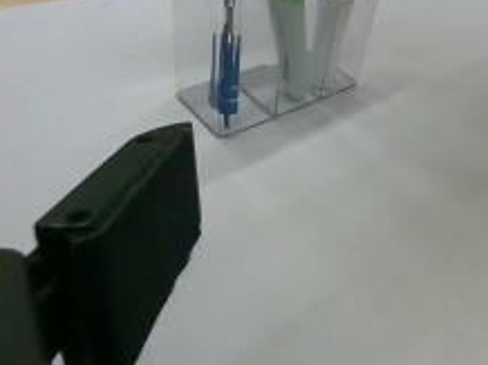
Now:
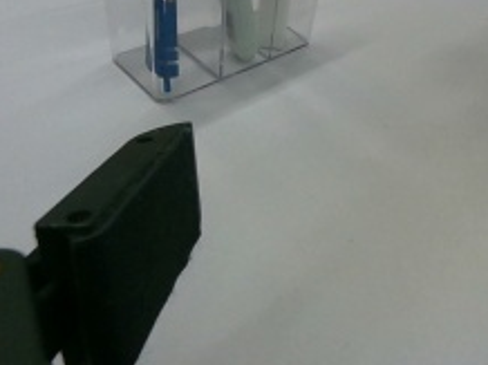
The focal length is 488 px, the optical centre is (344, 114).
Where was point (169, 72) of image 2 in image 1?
[229, 109]
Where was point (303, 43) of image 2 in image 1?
[352, 84]
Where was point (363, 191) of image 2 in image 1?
[410, 229]
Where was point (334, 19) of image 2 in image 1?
[380, 60]
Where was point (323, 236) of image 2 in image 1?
[372, 272]
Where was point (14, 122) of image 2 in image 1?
[88, 151]
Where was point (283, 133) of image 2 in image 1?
[333, 170]
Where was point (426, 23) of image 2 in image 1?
[468, 66]
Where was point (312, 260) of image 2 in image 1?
[362, 295]
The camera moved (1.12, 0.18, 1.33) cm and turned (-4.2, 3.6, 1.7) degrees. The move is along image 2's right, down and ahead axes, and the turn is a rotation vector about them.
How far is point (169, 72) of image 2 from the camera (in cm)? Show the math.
In image 1: (229, 109)
Lens distortion: small
Without the rotation = (229, 109) rotated by (4.2, -3.6, -1.7) degrees = (195, 77)
Shift in x = 195 − 169 = 26 px
Pixels from centre = 195 − 344 = -149 px
Depth = (focal length × move right − pixels from centre × move ahead) / shift = (488 × 1.12 − (-149) × 1.33) / 26 = (546.56 − (-198.17)) / 26 = 744.73 / 26 = 28.6 cm
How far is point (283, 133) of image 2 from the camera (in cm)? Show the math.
In image 1: (333, 170)
Lens distortion: small
Without the rotation = (333, 170) rotated by (4.2, -3.6, -1.7) degrees = (304, 135)
Shift in x = 304 − 283 = 21 px
Pixels from centre = 304 − 344 = -40 px
Depth = (focal length × move right − pixels from centre × move ahead) / shift = (488 × 1.12 − (-40) × 1.33) / 21 = (546.56 − (-53.2)) / 21 = 599.76 / 21 = 28.6 cm
